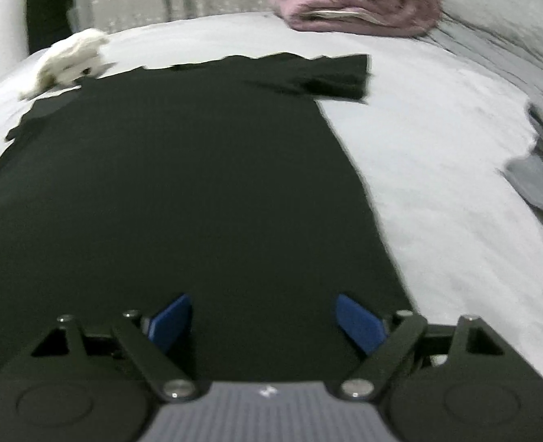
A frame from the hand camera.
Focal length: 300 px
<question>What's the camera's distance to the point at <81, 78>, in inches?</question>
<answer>Estimated at 17.4 in.</answer>
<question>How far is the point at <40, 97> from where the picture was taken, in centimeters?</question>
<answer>The camera is 47.7 cm from the point at <40, 97>.</answer>
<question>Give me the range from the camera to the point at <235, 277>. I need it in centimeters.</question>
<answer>Maybe 16.3 cm.</answer>
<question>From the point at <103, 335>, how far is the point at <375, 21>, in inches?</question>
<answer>Roughly 41.0 in in a straight line.</answer>
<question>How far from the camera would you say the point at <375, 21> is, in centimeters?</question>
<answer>Around 76.8 cm.</answer>
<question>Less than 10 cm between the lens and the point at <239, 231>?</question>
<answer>no</answer>
